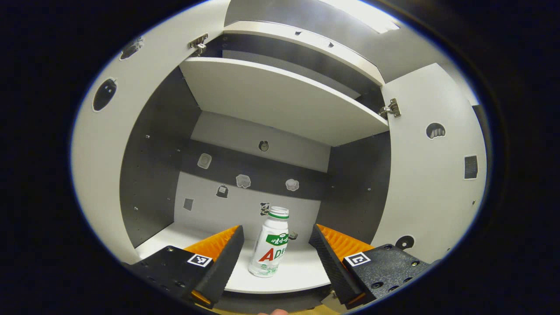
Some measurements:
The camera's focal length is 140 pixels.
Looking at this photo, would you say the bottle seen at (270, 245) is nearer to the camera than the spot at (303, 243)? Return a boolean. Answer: true
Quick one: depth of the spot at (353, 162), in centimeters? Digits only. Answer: 39.4
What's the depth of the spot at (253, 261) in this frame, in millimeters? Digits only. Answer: 219
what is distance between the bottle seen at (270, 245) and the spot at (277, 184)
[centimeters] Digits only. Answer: 26.8
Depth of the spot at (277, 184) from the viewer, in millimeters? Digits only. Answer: 465
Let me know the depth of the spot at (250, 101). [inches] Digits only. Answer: 12.8
